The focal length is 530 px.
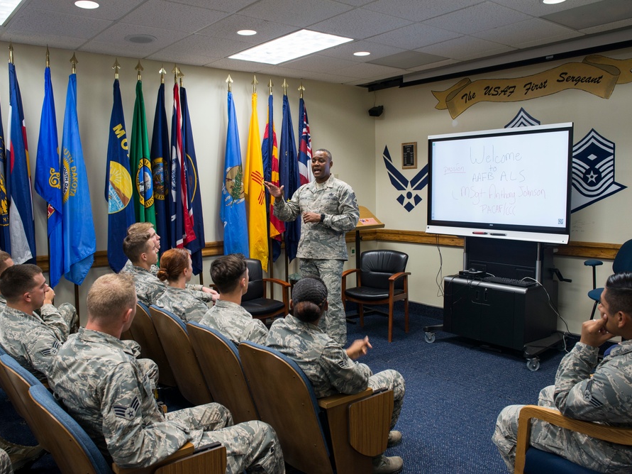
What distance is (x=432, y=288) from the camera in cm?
599

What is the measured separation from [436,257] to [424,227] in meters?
0.37

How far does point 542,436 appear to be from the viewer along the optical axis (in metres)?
2.06

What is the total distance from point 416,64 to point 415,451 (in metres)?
3.77

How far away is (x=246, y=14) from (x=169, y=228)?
2081 mm

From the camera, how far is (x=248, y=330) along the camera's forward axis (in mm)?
2561

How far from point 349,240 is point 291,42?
2653 millimetres

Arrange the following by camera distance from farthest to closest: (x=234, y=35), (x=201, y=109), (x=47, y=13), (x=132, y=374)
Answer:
(x=201, y=109) → (x=234, y=35) → (x=47, y=13) → (x=132, y=374)

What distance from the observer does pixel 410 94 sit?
610cm

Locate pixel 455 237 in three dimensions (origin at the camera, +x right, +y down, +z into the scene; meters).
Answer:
(1.49, 0.00, 5.67)

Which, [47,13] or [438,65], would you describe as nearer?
[47,13]

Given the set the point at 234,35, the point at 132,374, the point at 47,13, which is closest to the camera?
the point at 132,374

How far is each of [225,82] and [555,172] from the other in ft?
10.5

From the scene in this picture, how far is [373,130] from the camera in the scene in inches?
259

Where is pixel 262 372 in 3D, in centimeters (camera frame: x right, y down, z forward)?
(-22, 56, 219)

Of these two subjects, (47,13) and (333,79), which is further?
(333,79)

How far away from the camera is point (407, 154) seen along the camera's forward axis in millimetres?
6157

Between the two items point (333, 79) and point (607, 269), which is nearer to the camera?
point (607, 269)

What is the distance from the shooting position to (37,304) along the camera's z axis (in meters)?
2.63

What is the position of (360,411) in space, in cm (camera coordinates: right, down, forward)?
(19, 74, 224)

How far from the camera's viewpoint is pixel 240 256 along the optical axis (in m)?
2.83

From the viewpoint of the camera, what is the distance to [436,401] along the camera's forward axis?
11.8ft

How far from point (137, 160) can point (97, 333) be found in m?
3.10
